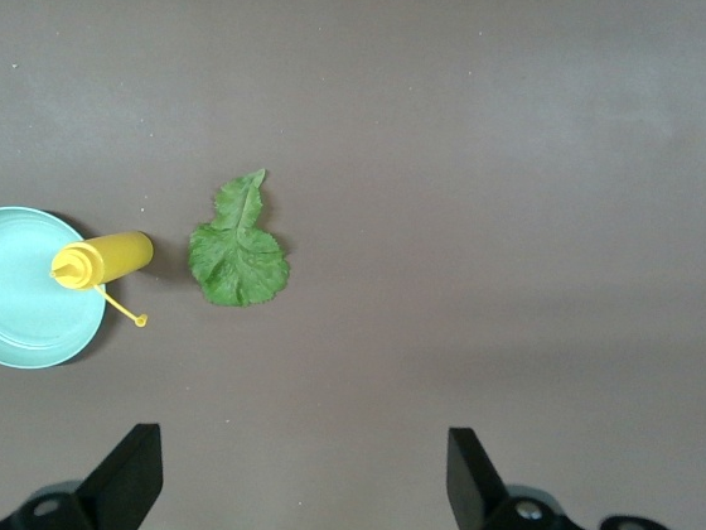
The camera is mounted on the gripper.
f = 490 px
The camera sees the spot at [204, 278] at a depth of 23.1 in.
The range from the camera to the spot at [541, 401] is 25.7 in.
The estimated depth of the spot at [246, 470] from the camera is 25.6 in.
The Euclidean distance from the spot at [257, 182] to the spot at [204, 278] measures 5.2 in.
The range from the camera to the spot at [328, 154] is 23.2 in.
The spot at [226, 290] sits 23.6 in from the camera.
